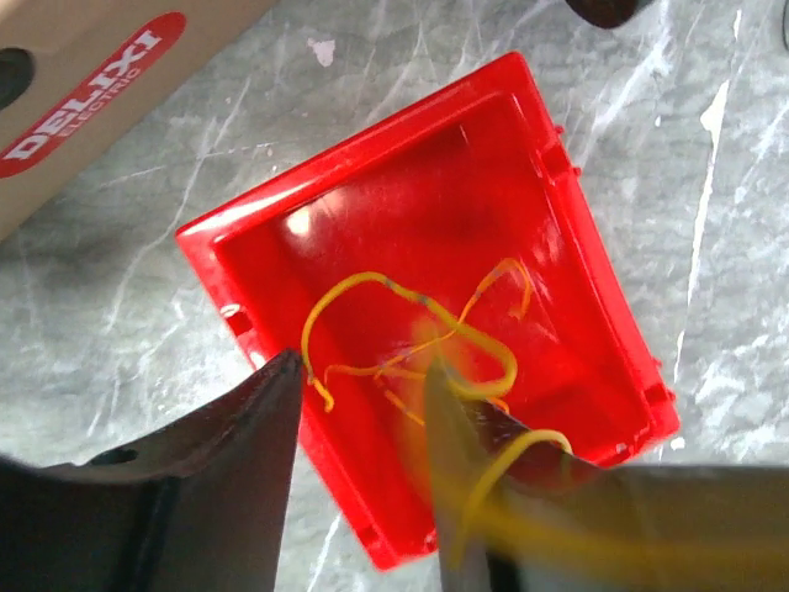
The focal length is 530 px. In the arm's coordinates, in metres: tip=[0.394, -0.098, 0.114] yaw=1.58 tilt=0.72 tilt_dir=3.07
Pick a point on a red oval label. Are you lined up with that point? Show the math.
Red oval label: at (157, 36)
Spot straight below the gripper: (358, 301)
Gap right in the image ≈ -0.062 m
Gap up in the image ≈ 0.094 m
Image right, in the arm's axes = (cos(yaw), sin(yaw)) = (cos(1.58), sin(1.58)) = (-0.009, 1.000)
Image up, in the arm's axes = (-sin(yaw), cos(yaw)) = (-1.000, -0.009)
Move = gap right · image right + gap up · image up = -0.062 · (-0.009, 1.000) + 0.094 · (-1.000, -0.009) = (-0.093, -0.063) m
Goal = tip + move = (0.394, -0.098) + (-0.093, -0.063) = (0.301, -0.161) m
Distance to move = √((-0.093)² + (-0.063)²) = 0.112 m
Lined up (within 0.02 m)? 0.112 ≥ 0.02, so no
